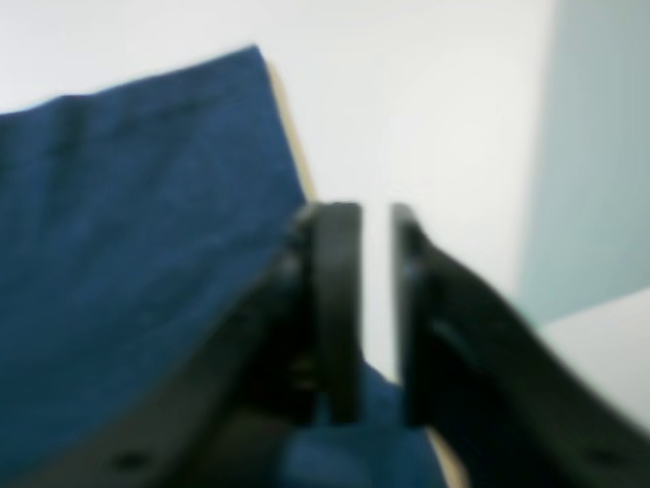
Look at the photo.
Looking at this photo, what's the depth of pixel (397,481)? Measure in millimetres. 176 mm
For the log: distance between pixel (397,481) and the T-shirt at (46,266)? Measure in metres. 0.140 m
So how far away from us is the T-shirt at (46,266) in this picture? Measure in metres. 0.185 m
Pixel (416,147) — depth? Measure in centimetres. 21.0 cm
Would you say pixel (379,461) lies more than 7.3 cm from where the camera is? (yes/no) Yes
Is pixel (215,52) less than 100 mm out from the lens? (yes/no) No
